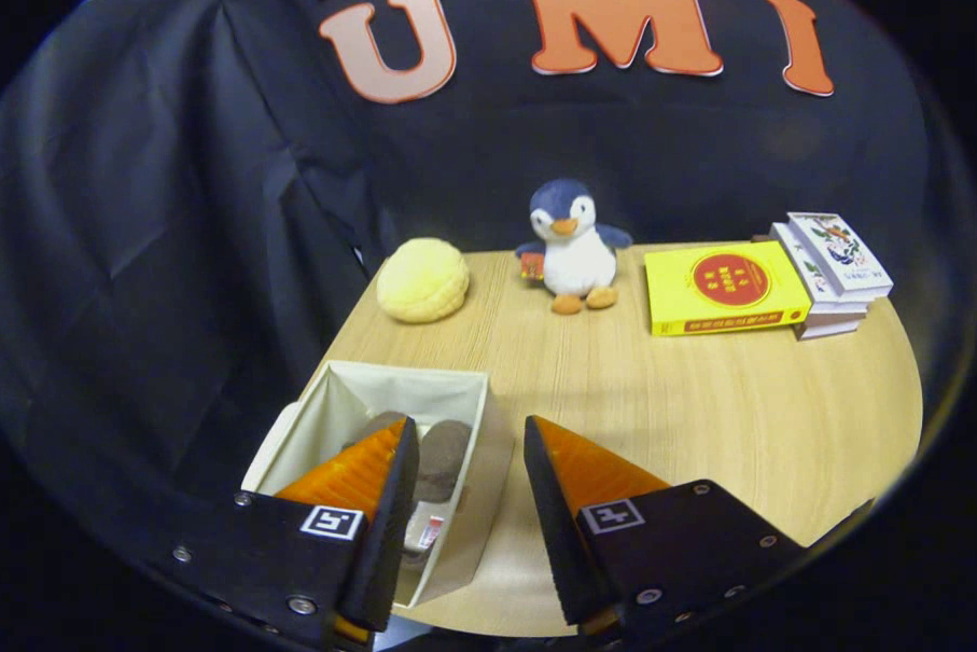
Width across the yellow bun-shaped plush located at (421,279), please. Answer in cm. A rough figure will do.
16
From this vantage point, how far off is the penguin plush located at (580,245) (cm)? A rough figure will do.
52
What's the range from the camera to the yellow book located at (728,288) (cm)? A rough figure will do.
44
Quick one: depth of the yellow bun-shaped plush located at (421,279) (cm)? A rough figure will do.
58
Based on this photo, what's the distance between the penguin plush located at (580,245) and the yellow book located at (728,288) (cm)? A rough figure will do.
26
